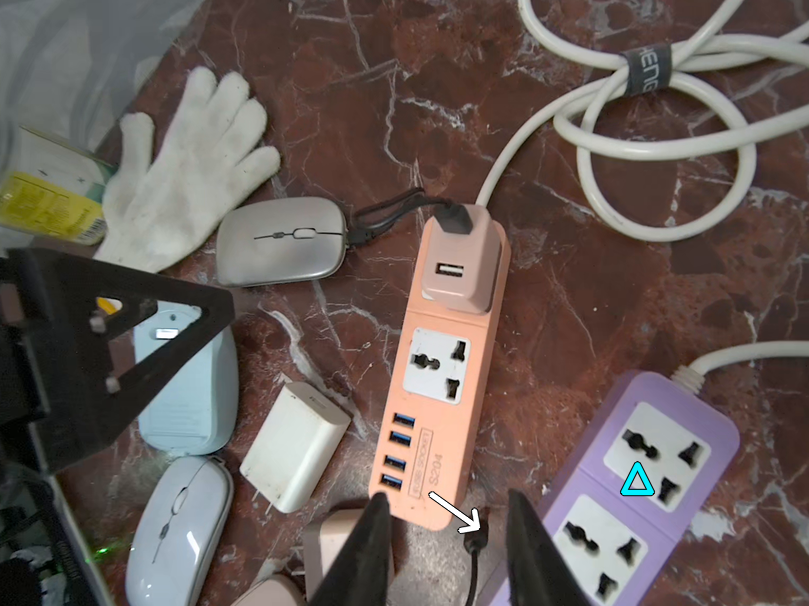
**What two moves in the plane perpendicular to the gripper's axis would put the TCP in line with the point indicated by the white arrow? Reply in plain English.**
The end effector points straight at the point indicated by the white arrow after shifting 0.6in to the right and 3.8in down.

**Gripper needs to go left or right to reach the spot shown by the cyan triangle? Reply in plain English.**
To grasp the spot shown by the cyan triangle, the jaws have to slide right.

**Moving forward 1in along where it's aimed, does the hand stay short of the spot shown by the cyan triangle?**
yes

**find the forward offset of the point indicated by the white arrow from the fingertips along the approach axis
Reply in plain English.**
Only counting the approach direction, the point indicated by the white arrow is forward of the fingertip plane by 2.3in.

